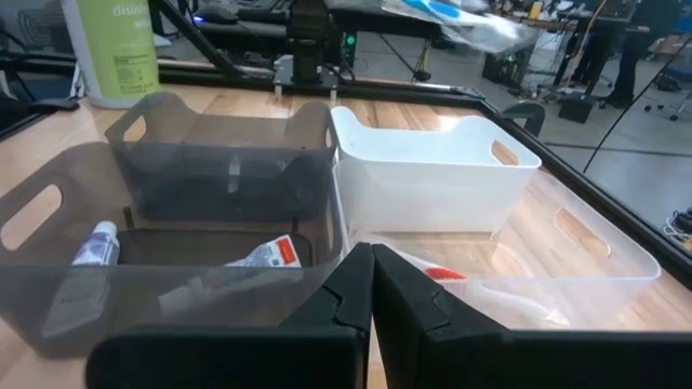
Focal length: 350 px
**Give me the range from the camera to the grey translucent plastic bin near (178, 242). Round it.**
The depth is 31 cm.

**Could you work out how far sideways the hand has to go to line up with the grey translucent plastic bin near (178, 242)? Round it.**
Approximately 15 cm left.

